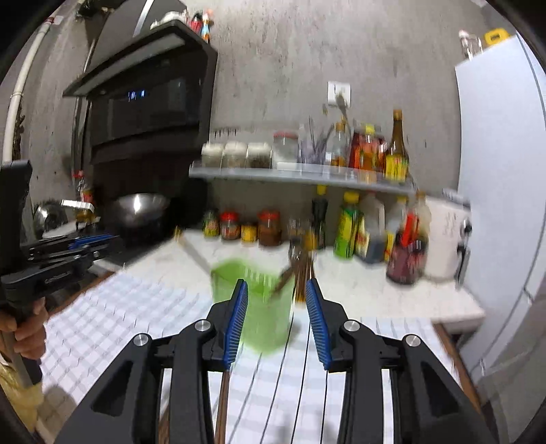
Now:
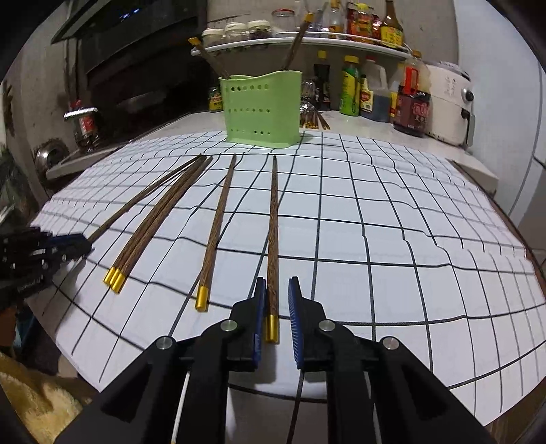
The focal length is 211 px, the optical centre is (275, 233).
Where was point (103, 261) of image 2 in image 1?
out of view
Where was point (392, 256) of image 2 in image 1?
out of view
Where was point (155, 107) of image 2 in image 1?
[151, 224]
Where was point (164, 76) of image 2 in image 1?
[163, 183]
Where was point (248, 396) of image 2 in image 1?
out of view
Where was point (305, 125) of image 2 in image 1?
[296, 295]
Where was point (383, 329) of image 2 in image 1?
out of view
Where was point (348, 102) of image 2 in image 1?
[343, 246]
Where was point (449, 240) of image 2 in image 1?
out of view
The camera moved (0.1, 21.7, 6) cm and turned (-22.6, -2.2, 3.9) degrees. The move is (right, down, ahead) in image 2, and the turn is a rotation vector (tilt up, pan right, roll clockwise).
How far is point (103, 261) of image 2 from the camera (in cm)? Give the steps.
In image 1: out of view, so can't triangulate
Estimated depth: about 15.1 cm
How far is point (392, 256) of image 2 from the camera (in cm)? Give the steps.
In image 1: out of view, so can't triangulate
Estimated depth: about 14.8 cm
